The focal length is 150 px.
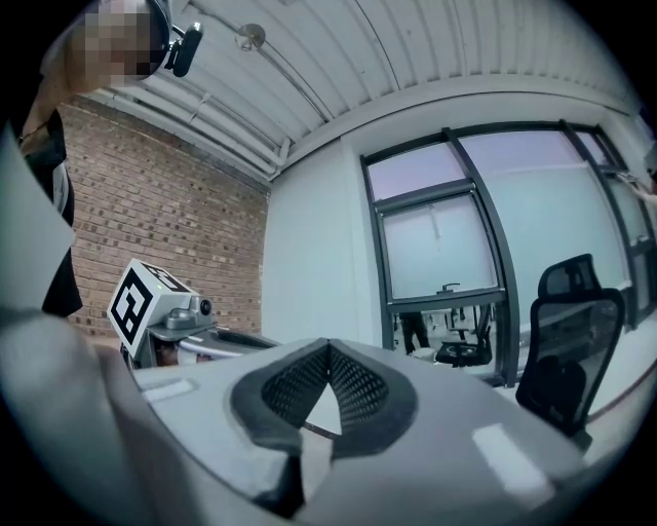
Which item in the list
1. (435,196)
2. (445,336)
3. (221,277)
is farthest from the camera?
(221,277)

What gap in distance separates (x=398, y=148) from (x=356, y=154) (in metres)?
0.45

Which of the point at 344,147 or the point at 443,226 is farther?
the point at 344,147

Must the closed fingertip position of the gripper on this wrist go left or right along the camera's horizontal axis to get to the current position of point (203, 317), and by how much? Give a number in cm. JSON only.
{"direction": "left", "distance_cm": 13.4}

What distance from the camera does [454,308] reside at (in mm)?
851

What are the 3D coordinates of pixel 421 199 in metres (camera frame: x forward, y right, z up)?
(1.073, 0.721, 0.495)

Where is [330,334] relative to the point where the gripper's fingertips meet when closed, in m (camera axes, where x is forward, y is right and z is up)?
(0.888, 0.006, -0.437)

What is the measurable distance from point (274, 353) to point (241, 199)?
1.78 m

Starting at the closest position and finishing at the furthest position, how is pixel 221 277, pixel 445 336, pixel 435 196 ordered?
pixel 445 336
pixel 435 196
pixel 221 277

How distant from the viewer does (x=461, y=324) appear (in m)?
0.86

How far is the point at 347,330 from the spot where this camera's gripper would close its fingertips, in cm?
92.1

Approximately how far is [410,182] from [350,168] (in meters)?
0.55

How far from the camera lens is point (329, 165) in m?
1.33

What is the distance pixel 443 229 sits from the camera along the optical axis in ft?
3.31

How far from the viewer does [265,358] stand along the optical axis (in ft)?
0.23

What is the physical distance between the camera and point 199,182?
1.07 m

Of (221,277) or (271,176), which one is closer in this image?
(221,277)

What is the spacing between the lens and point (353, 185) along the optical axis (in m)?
1.13

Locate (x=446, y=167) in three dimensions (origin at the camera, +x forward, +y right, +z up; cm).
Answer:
(105.3, 102.6, 83.6)

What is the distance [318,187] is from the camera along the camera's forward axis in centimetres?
134.1

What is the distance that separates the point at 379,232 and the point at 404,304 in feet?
1.96

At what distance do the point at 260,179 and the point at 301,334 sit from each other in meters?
1.75

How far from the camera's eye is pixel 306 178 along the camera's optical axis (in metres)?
1.47

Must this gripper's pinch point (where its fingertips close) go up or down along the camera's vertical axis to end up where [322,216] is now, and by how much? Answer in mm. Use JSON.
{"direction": "up", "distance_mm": 431}

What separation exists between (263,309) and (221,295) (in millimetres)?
429

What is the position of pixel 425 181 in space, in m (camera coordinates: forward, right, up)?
(1.140, 0.835, 0.710)

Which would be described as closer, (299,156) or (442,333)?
(442,333)
